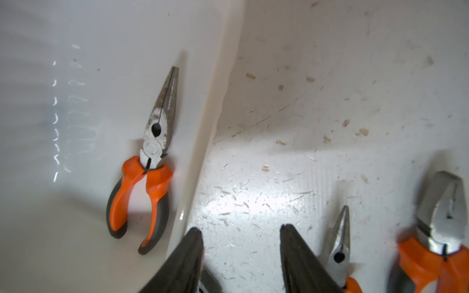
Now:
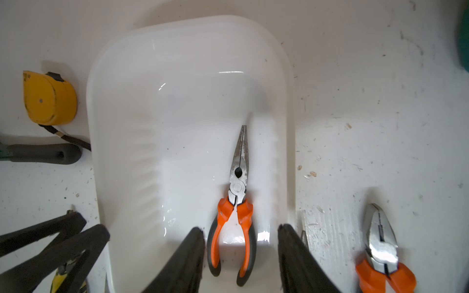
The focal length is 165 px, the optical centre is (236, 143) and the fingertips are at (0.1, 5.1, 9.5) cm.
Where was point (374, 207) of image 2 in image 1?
[448, 176]
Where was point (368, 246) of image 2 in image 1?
[428, 224]
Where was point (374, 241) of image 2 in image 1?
[438, 218]
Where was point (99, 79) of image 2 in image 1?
out of view
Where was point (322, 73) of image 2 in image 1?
out of view
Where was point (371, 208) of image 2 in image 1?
[441, 178]
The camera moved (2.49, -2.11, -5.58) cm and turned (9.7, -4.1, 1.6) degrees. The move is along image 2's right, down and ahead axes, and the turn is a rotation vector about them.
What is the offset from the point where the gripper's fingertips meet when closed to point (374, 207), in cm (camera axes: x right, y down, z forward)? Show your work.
Match in image 1: (448, 176)
Lens distortion: small
Corrected for the turn = (448, 176) rotated by (-9.7, 4.1, -1.6) degrees = (496, 205)
Shift in x = 496 − 374 = 122 px
Pixels from centre = 496 − 236 = 260 px
Depth = (focal length × move right − pixels from centre × move ahead) / shift = (165 × 2.49 − 260 × (-5.58)) / 122 = (410.85 − (-1450.8)) / 122 = 1861.65 / 122 = 15.3 cm
Right of the camera ≈ 12.8 cm
Down from the camera ≈ 5.5 cm
Offset = (right, down, depth) − fingertips = (12.8, 5.5, 15.3) − (0.1, 5.1, 9.5) = (12.7, 0.4, 5.8) cm
Would closing now pinch that exact spot? no
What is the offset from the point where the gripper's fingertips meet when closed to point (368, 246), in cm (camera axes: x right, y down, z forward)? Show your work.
Match in image 1: (428, 224)
Lens distortion: small
Corrected for the turn = (428, 224) rotated by (-9.7, 4.1, -1.6) degrees = (486, 266)
Shift in x = 486 − 368 = 118 px
Pixels from centre = 486 − 236 = 250 px
Depth = (focal length × move right − pixels from centre × move ahead) / shift = (165 × 2.49 − 250 × (-5.58)) / 118 = (410.85 − (-1395)) / 118 = 1805.85 / 118 = 15.3 cm
Right of the camera ≈ 12.3 cm
Down from the camera ≈ 9.0 cm
Offset = (right, down, depth) − fingertips = (12.3, 9.0, 15.3) − (0.1, 5.1, 9.5) = (12.2, 3.9, 5.8) cm
Would closing now pinch that exact spot? no
